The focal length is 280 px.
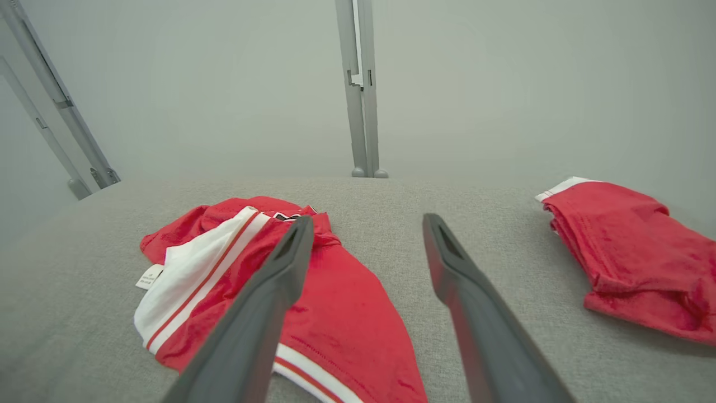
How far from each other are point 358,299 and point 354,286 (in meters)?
0.014

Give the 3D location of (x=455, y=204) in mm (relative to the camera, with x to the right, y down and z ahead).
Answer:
(135, 5, 386)

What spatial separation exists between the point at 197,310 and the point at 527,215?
1.279 feet

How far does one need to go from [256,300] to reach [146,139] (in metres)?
1.130

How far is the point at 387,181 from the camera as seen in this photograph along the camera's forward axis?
0.471 m

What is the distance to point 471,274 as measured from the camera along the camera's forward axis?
8.0 centimetres

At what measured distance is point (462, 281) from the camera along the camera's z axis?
0.079m

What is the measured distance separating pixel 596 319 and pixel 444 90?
53.6 cm

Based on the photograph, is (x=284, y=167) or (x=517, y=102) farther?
(x=284, y=167)

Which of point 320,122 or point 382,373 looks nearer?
point 382,373

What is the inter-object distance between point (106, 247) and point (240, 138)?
0.533m

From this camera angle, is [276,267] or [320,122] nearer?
[276,267]

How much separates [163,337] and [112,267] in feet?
0.563

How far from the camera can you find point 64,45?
2.625 feet

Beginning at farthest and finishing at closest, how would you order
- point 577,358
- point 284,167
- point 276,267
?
point 284,167 > point 577,358 > point 276,267

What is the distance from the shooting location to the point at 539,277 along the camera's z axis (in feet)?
0.881

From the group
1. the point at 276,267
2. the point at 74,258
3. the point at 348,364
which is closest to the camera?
the point at 276,267

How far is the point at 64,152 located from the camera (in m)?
0.926

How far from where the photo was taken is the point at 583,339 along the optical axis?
21.5cm

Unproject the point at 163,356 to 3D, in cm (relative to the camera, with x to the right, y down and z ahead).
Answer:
(-16.6, 13.2, 22.9)

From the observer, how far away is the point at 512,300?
249 millimetres

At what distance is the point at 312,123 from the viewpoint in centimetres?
76.2

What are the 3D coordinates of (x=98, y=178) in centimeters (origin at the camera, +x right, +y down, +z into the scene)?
(-102.5, -8.7, 105.6)
